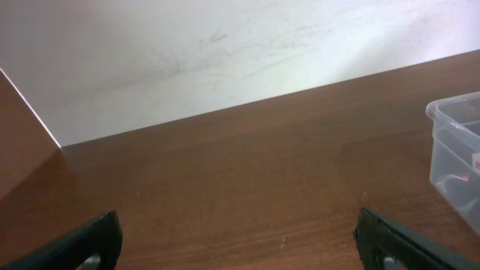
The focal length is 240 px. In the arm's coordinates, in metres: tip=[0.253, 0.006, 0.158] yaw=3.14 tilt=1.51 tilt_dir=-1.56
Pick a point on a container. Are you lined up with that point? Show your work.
Container: at (454, 112)
Where the gripper would land if lowered straight down: below the image
Gap right in the image: about 0.214 m
Gap up in the image: about 0.168 m
Image right, in the arm's axes = (cos(yaw), sin(yaw)) = (cos(3.14), sin(3.14)) = (-1.000, 0.002)
Image up, in the arm's axes = (-sin(yaw), cos(yaw)) = (-0.002, -1.000)
Move = gap right * image right + gap up * image up = 0.214 * (-1.000, 0.002) + 0.168 * (-0.002, -1.000) = (-0.214, -0.168) m
Goal = tip + move = (0.253, 0.006) + (-0.214, -0.168) = (0.039, -0.162) m
Length of the move = sqrt((-0.214)^2 + (-0.168)^2) = 0.272 m
Lined up (within 0.02 m)? 0.272 >= 0.02, so no
